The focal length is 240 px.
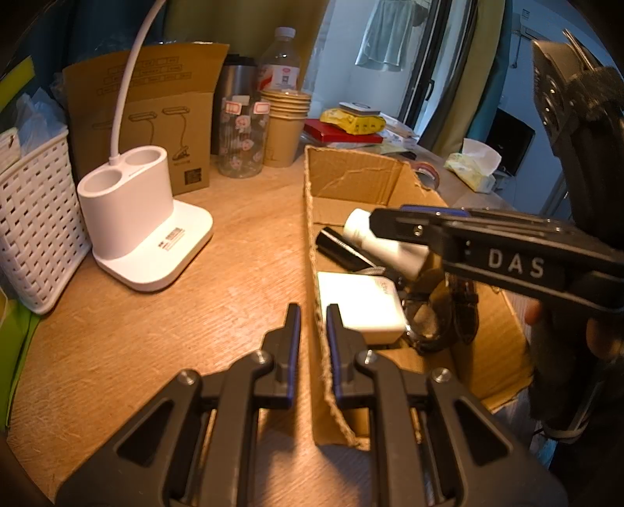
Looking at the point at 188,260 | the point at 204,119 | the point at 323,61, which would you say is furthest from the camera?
the point at 323,61

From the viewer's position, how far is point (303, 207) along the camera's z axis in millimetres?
270

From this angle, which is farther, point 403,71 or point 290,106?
point 403,71

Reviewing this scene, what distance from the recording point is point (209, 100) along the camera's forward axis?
7.76 inches

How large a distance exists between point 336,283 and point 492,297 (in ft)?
0.365

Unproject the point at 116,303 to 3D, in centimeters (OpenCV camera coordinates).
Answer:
(-14.5, 3.9, 13.2)

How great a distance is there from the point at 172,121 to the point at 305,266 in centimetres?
19.9

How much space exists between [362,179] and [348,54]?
2.498m

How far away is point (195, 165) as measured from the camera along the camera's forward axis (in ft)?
0.784

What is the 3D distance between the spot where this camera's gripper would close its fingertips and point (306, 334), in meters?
0.037

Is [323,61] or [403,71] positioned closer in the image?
[403,71]

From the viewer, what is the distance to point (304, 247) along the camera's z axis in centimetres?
22.1

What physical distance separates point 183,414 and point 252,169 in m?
0.294

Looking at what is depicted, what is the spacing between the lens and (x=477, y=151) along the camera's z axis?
18.28 inches

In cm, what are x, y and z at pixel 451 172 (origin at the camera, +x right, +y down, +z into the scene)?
(37.5, -21.0, 53.3)

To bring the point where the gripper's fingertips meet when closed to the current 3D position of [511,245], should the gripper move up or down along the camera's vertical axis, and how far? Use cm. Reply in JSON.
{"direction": "up", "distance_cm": 3.6}

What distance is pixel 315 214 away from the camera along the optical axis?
0.255 meters

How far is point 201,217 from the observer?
20.3 centimetres

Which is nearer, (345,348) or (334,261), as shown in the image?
(345,348)

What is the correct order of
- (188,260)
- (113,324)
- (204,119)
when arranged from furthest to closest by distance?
(204,119) > (188,260) > (113,324)

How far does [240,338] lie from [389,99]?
2420mm

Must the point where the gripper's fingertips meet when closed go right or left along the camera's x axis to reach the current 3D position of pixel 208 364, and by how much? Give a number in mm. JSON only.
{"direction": "left", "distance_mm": 63}

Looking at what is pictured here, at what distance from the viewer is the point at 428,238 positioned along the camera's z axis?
0.354 ft

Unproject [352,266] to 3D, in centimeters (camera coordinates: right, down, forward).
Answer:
(3.4, 1.3, 19.6)

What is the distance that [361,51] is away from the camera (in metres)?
1.393

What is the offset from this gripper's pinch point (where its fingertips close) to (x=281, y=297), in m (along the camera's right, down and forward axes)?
(-0.021, 0.000, 0.045)

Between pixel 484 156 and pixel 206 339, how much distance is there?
667 millimetres
